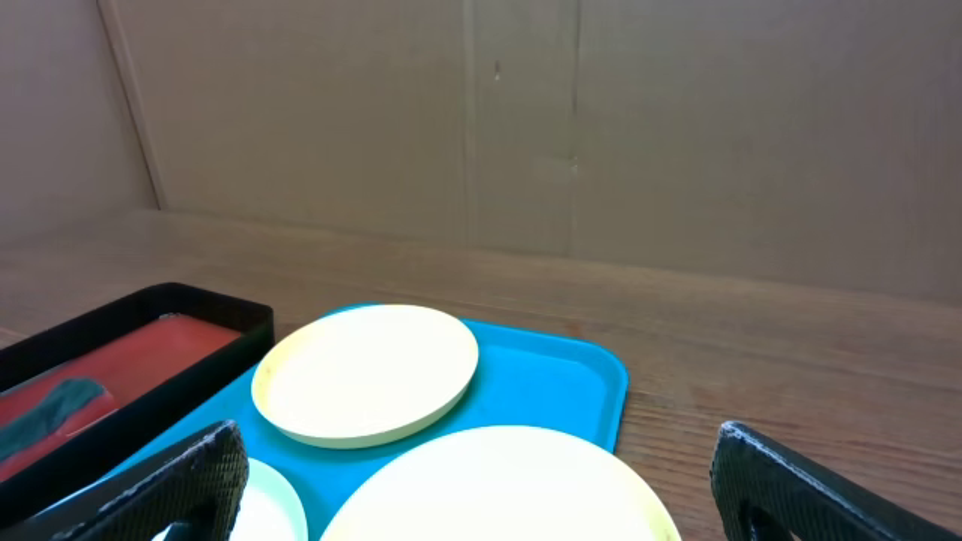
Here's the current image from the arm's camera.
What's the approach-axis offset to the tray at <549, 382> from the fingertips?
9.8 in from the fingertips.
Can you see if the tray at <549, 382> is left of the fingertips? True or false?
false
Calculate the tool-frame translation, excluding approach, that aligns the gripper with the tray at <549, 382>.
Move 2.3 in to the right and 6.9 in down.
